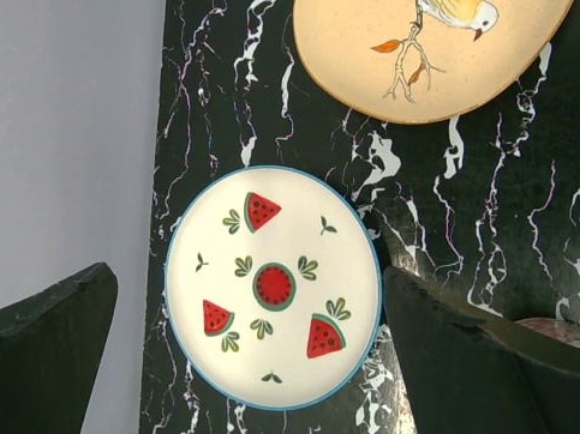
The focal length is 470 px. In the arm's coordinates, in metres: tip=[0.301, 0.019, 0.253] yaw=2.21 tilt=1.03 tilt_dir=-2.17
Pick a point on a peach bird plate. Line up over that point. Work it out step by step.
Peach bird plate: at (423, 17)
Spot straight below the gripper: (402, 259)
Gap right in the picture ≈ 0.021 m
Gap up in the picture ≈ 0.186 m
Picture right, in the arm's axes = (cos(yaw), sin(yaw)) = (cos(2.21), sin(2.21)) = (-0.597, 0.803)
Picture up, in the arm's axes = (-sin(yaw), cos(yaw)) = (-0.803, -0.597)
Move = gap right * picture right + gap up * picture up = 0.021 * (-0.597, 0.803) + 0.186 * (-0.803, -0.597) = (-0.162, -0.094) m
Target = tip + move = (0.301, 0.019) + (-0.162, -0.094) = (0.139, -0.075) m
Length of the move = sqrt((-0.162)^2 + (-0.094)^2) = 0.187 m
Lined up to begin with (within 0.02 m)? 0.187 >= 0.02, so no
